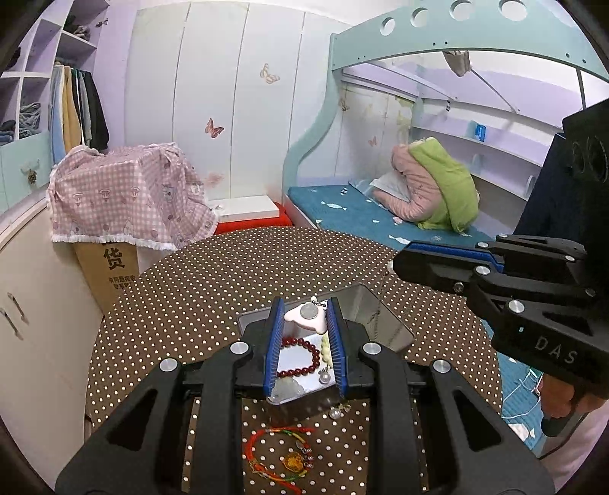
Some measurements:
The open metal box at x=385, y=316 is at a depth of 22.5 centimetres.
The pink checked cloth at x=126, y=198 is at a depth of 66.4 centimetres.
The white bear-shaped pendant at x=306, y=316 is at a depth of 12.2 centimetres.
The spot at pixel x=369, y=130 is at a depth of 164.2 centimetres.
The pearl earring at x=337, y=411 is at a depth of 17.6 centimetres.
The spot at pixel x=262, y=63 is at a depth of 115.0 centimetres.
